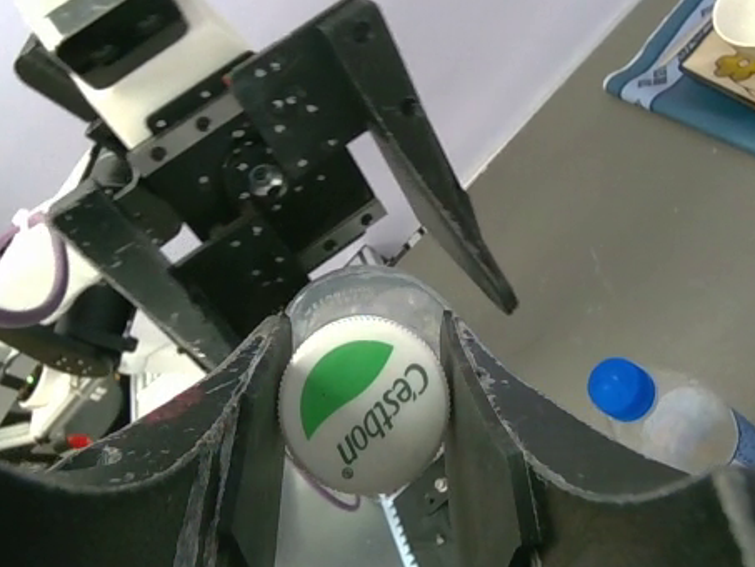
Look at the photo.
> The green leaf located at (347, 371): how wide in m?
0.010 metres
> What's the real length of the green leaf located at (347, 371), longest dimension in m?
0.020 metres
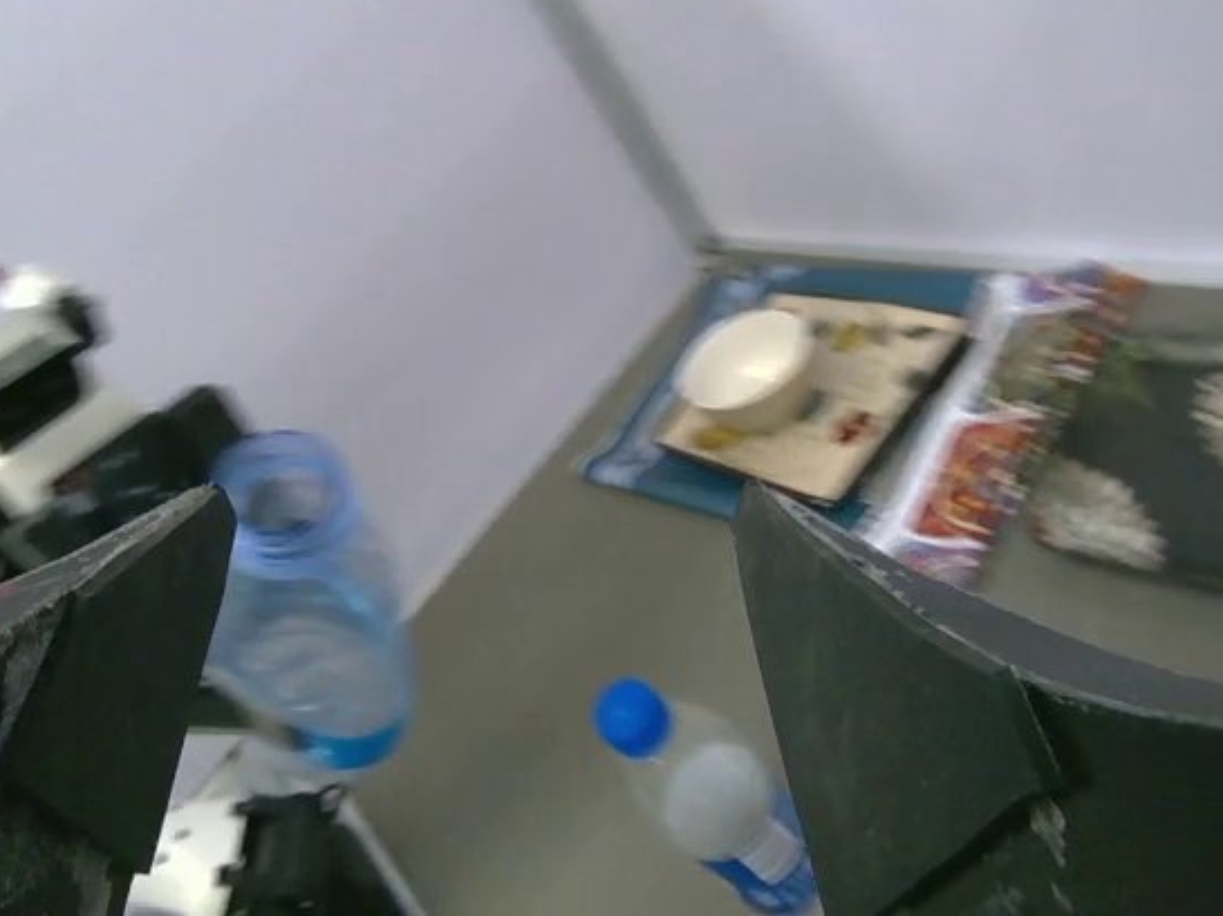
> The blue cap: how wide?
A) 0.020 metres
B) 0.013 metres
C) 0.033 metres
C
